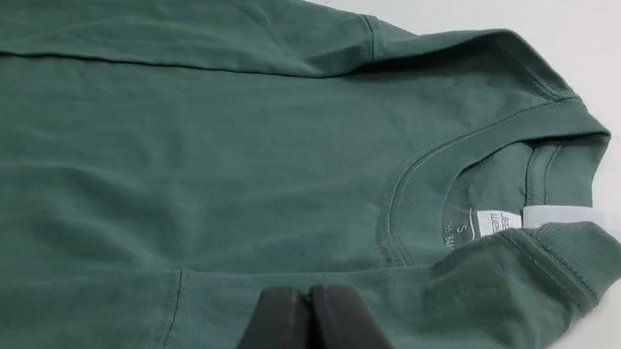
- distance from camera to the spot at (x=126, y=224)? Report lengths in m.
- 0.356 m
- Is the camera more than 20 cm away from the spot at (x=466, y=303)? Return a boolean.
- True
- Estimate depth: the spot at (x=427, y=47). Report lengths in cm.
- 44.6 cm
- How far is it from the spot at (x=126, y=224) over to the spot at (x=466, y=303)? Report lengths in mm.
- 149 mm
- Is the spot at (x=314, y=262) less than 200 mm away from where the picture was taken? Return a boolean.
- False
